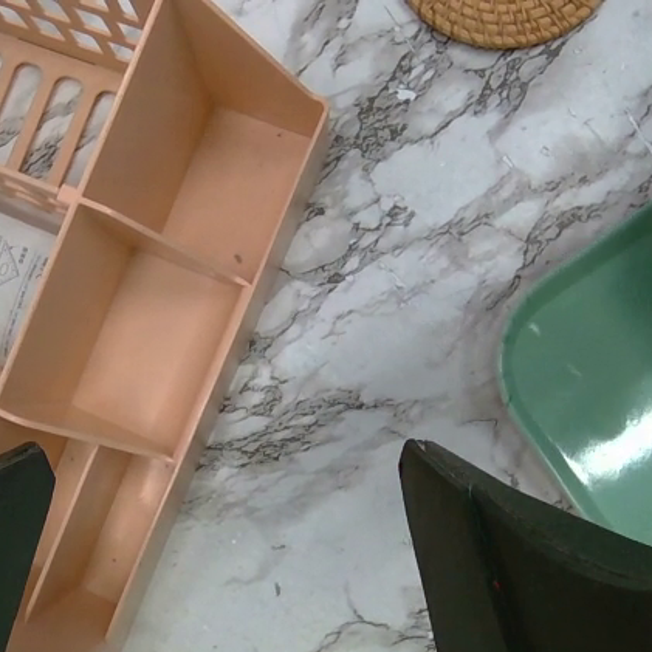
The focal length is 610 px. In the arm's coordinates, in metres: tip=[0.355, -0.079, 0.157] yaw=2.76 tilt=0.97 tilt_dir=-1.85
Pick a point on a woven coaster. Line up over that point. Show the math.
Woven coaster: at (490, 24)
Spot straight below the gripper: (277, 444)
Error right in the image ≈ 0.102 m
Error up in the image ≈ 0.193 m
Image right, in the arm's axes = (cos(yaw), sin(yaw)) = (cos(2.76), sin(2.76)) = (-0.928, 0.372)
Image up, in the arm's axes = (-sin(yaw), cos(yaw)) = (-0.372, -0.928)
Move = error right * image right + error up * image up = 0.102 * (-0.928, 0.372) + 0.193 * (-0.372, -0.928) = (-0.166, -0.141) m
New position = tip + move = (0.355, -0.079) + (-0.166, -0.141) = (0.189, -0.220) m
Distance to move = sqrt((-0.166)^2 + (-0.141)^2) = 0.218 m
Lined up already (within 0.02 m)? 0.218 >= 0.02, so no
